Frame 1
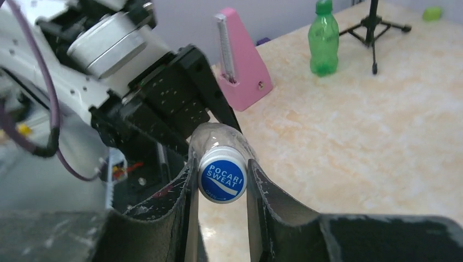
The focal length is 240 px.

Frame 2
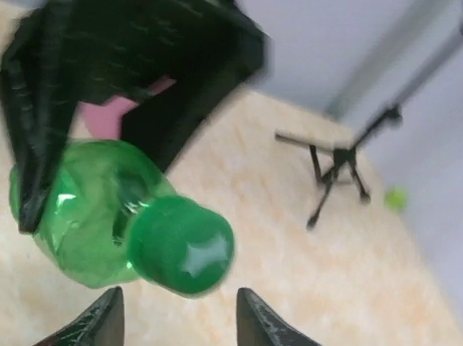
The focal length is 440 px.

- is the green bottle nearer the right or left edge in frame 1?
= right
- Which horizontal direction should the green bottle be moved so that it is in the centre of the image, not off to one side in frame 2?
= right
